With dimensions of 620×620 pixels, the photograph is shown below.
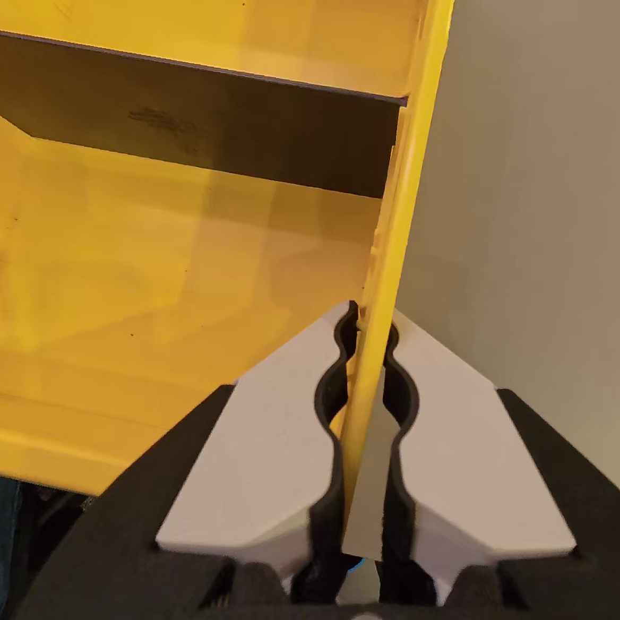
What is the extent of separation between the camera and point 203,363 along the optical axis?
21.2 cm

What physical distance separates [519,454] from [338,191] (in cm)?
16.5

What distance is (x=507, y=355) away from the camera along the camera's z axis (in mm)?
190

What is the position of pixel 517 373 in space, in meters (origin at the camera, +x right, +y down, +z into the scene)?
(0.099, 0.030, 0.188)

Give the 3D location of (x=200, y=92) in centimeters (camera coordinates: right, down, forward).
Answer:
(-3.7, -7.6, 16.7)

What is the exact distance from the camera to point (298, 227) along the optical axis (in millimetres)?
215

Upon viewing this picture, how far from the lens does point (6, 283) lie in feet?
0.777

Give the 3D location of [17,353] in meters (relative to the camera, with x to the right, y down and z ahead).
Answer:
(-0.140, 0.024, 0.229)

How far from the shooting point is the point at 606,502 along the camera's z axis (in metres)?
0.062

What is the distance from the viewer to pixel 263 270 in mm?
214

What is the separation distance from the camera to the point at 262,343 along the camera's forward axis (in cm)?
20.8

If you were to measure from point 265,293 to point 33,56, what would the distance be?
0.117 m

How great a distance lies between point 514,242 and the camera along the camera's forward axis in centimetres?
19.9

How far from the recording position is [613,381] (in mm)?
179
